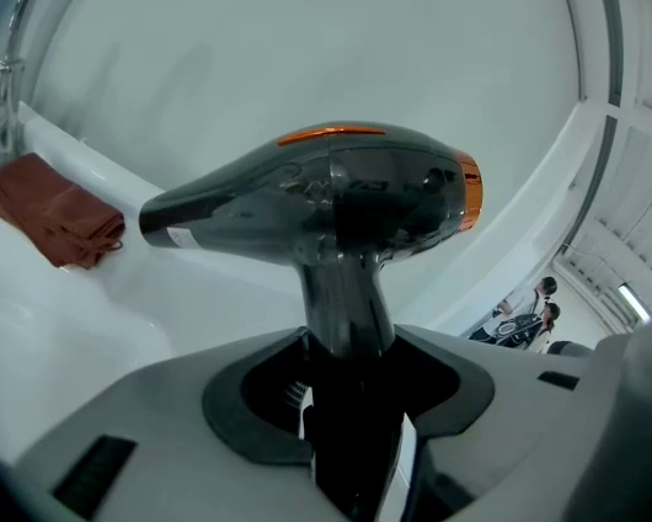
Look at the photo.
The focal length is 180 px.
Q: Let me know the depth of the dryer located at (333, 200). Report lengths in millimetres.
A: 83 millimetres or so.
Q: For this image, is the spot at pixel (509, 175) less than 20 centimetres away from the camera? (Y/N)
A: N.
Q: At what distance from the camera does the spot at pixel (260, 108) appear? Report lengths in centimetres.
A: Maybe 25.1 centimetres.
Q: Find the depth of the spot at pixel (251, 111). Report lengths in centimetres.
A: I'd estimate 25.0 centimetres.
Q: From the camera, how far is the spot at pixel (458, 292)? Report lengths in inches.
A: 31.4 inches or so.
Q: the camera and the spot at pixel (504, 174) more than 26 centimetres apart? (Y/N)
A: Y.
